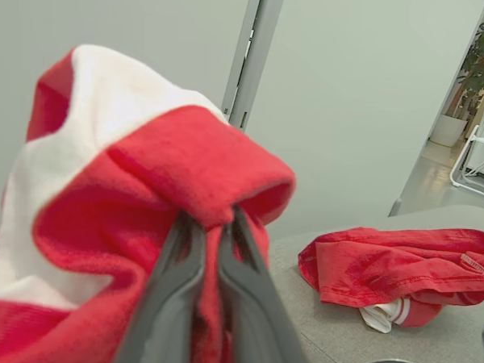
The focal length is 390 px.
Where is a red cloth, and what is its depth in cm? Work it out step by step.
Position in the image: (443, 268)
Opposite edges: (408, 325), (410, 230)
Size in pixels = √((410 - 408)² + (325 - 230)²) = 95 px
Actual size ≈ 11.6 cm
Depth = focal length · actual size / size in pixels = 390 · 11.6 / 95 = 47.6 cm
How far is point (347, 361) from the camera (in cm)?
43.0
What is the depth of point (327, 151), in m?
1.06
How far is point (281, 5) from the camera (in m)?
0.75
